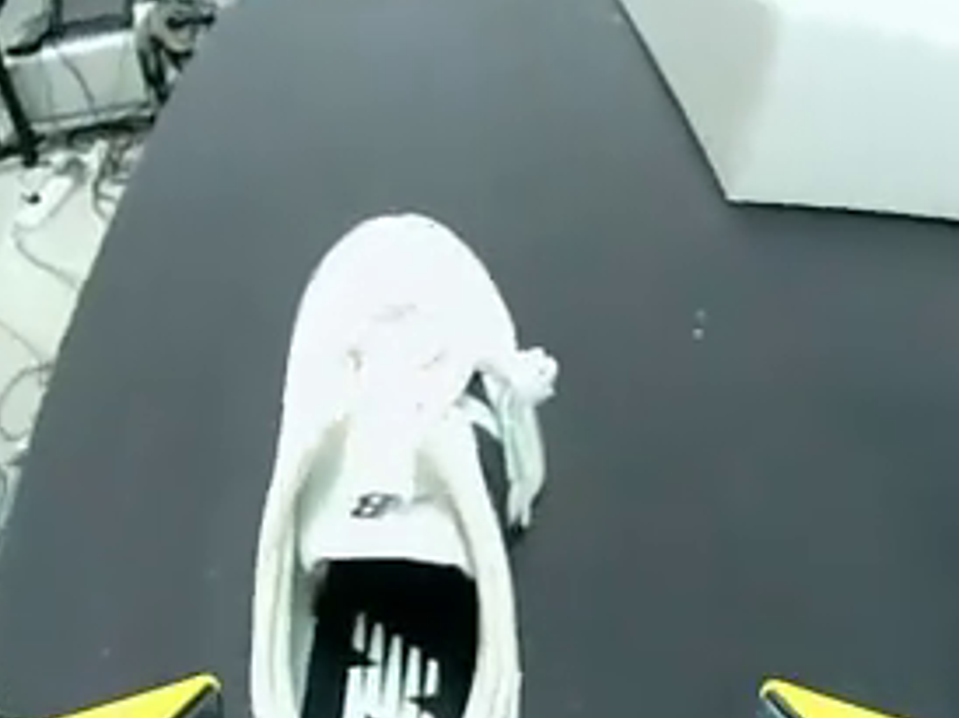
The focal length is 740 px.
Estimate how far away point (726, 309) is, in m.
0.396
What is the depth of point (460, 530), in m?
0.212
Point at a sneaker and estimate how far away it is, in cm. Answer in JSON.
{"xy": [383, 537], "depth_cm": 20.5}
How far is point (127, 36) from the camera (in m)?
1.457
